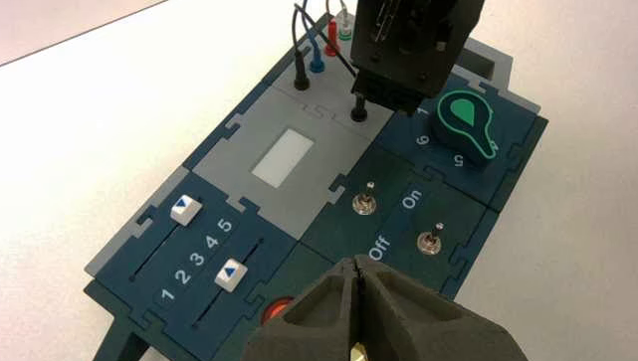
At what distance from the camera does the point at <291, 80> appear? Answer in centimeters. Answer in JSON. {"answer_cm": 36.8}
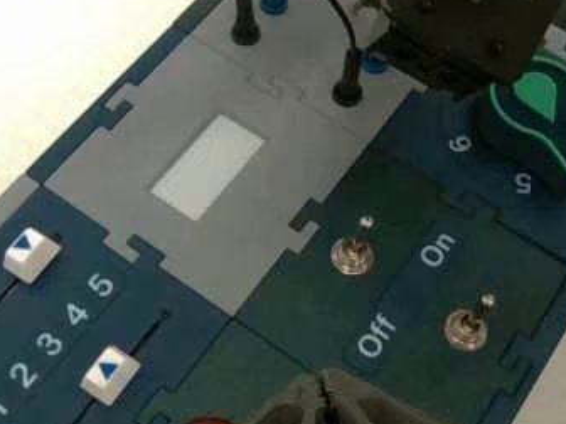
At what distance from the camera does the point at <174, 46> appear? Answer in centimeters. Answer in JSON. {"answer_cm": 34.2}
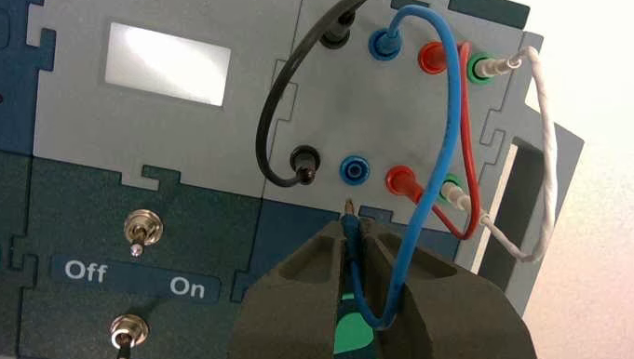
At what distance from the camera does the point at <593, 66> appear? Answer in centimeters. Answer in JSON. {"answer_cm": 26.5}
